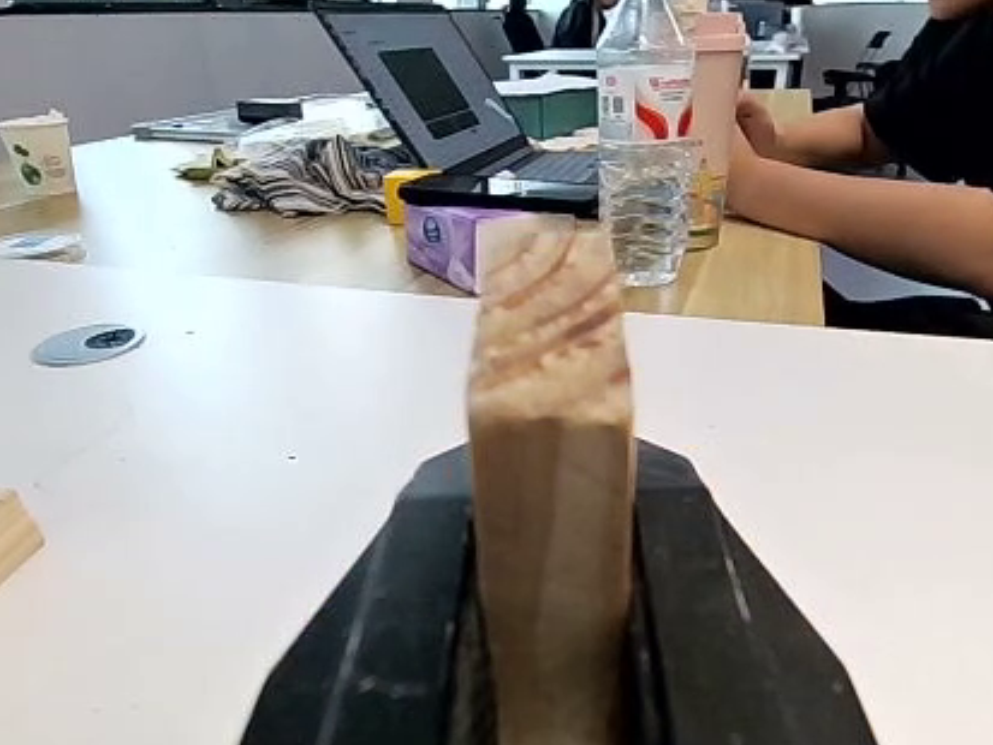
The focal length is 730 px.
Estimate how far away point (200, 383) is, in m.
0.40
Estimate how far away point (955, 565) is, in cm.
26.7
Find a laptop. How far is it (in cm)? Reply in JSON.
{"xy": [409, 56], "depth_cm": 89.4}
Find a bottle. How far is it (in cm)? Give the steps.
Pixel: (650, 155)
Edge pixels: (598, 119), (690, 116)
Span in the image = √((690 - 598)² + (119 - 116)²) = 92 px
Physical span ≈ 6.5 cm
Distance from the camera = focal length × physical span / span in the image = 730 × 6.5 / 92 = 51.6 cm
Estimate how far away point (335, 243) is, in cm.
70.1
